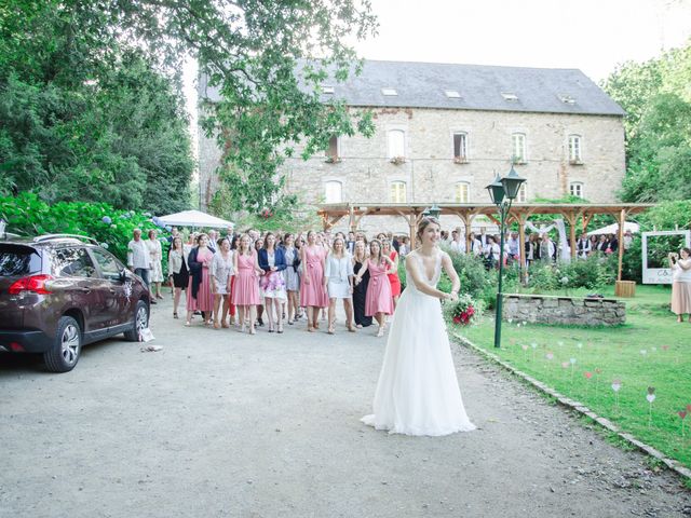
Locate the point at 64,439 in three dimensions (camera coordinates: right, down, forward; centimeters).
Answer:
(-242, 155, 500)

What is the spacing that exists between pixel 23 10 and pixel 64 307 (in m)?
8.47

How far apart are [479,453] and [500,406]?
167 centimetres

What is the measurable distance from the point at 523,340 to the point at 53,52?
10.9m

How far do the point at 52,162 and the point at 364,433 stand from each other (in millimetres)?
20076

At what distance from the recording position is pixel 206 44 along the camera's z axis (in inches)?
451

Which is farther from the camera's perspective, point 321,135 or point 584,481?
point 321,135

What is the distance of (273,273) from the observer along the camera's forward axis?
11.5 m

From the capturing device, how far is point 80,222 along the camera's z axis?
14.4 meters

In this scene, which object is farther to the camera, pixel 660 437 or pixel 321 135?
pixel 321 135

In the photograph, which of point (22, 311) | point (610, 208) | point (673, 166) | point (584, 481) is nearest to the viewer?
point (584, 481)

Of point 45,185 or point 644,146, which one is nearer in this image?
point 45,185

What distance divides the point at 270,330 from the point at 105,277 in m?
3.68

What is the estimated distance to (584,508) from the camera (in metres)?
3.76

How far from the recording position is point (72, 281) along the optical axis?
7652mm

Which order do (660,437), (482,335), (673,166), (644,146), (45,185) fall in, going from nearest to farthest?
(660,437) < (482,335) < (45,185) < (673,166) < (644,146)

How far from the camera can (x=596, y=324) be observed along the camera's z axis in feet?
45.0

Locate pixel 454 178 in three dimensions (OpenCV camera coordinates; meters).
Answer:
(6.46, -4.79, 34.62)

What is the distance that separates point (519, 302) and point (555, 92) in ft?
89.0

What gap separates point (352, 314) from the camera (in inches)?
476

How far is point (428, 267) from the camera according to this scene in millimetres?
5617

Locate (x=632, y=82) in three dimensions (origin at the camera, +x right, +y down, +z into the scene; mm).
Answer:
(22563, -13895, 45812)

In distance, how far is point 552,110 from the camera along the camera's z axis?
35.2 m
